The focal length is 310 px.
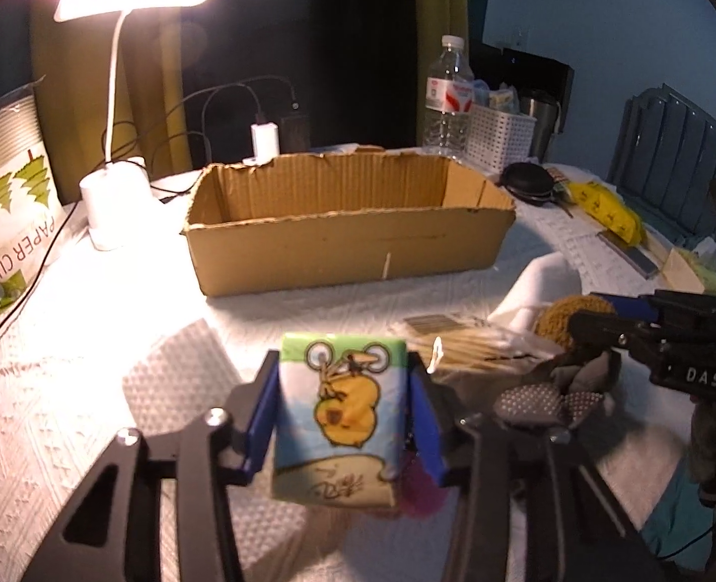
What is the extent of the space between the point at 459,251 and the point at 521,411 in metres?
0.15

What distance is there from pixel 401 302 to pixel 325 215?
9.1cm

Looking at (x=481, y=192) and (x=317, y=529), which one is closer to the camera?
(x=317, y=529)

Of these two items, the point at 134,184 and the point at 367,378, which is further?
the point at 134,184

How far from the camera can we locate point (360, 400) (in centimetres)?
9.7

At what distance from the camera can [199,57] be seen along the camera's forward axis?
0.50 m

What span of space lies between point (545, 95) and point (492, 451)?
64.7 cm

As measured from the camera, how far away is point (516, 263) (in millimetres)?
283

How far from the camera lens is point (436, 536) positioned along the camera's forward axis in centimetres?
11.1

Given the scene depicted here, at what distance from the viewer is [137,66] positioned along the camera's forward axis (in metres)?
0.31

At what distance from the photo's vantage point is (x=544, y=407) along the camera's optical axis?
0.12 meters

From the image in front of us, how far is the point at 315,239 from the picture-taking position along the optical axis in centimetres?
20.2

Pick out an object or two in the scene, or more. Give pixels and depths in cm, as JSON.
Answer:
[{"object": "open cardboard box", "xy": [343, 255], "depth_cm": 21.9}, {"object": "lit desk lamp", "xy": [115, 207], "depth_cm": 27.3}, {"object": "tissue pack", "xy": [340, 420], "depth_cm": 9.5}]

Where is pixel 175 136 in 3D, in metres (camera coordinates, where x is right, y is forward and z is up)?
(-0.334, 0.445, 0.285)

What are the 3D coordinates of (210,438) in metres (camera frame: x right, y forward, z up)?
(-0.037, 0.066, -0.038)

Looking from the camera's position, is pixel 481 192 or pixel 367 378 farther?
pixel 481 192

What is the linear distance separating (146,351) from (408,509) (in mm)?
130

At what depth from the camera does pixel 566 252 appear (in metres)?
0.31
